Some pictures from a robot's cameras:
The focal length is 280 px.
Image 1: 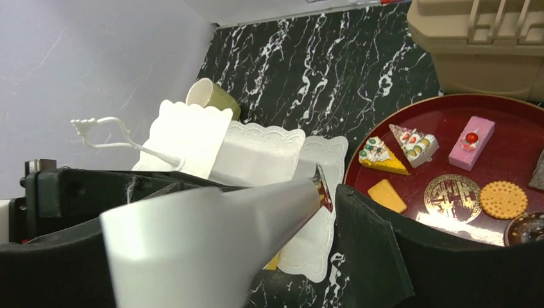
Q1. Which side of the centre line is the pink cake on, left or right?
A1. right

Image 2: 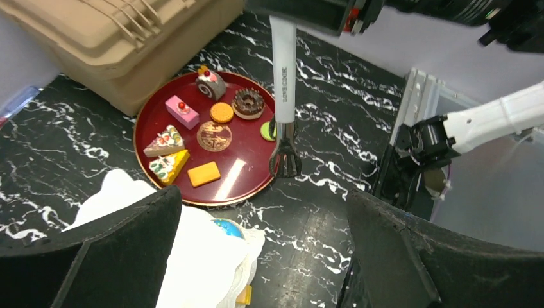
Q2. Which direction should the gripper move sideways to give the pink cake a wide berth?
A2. right

